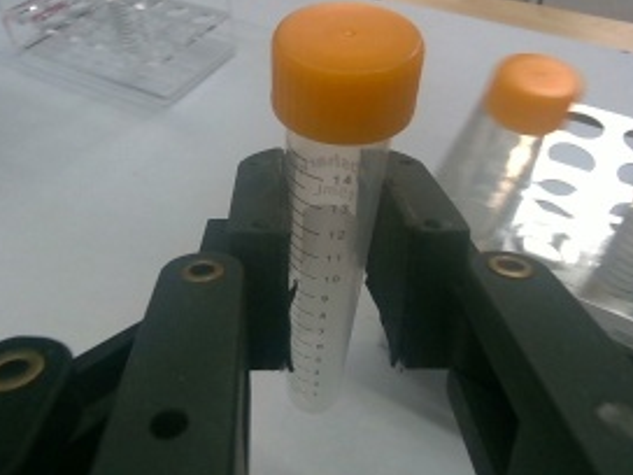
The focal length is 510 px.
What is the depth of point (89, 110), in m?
0.34
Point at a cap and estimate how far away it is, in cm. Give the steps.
Location: (536, 84)
Edges: (493, 74), (566, 111)
Apparent span = √((566 - 493)² + (111 - 74)²) = 82 px
True span ≈ 1.9 cm
Distance from the camera = focal length · true span / apparent span = 510 · 1.9 / 82 = 11.8 cm
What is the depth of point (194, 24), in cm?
34.7
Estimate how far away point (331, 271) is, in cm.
8.7
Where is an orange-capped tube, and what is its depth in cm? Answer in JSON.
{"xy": [347, 43], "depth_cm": 5.9}
